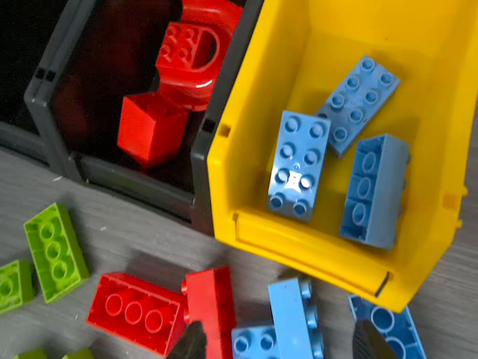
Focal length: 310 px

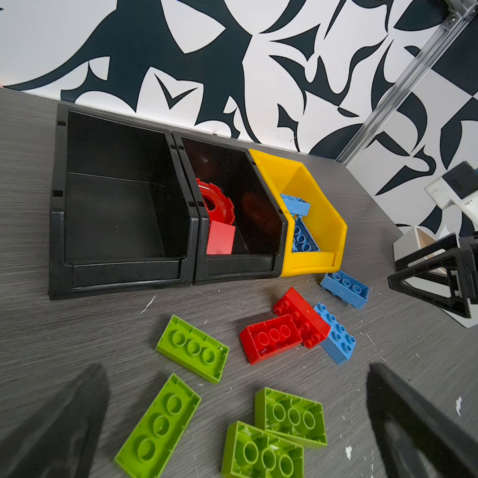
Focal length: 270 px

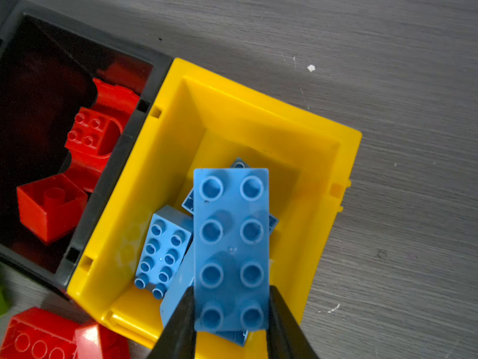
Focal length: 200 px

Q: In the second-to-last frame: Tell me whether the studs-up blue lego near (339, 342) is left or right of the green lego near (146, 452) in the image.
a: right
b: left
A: a: right
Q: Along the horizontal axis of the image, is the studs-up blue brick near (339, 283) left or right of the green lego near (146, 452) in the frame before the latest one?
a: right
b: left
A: a: right
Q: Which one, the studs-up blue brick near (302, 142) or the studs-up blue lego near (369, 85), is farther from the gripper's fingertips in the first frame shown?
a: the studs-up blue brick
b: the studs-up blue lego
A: b: the studs-up blue lego
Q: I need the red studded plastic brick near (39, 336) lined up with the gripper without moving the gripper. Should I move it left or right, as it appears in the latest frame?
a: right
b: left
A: a: right
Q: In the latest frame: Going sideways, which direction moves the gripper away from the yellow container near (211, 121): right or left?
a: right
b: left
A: a: right
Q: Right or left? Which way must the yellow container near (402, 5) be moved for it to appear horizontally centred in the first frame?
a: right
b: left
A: b: left
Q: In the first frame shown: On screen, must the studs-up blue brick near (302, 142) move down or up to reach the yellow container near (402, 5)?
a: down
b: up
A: b: up
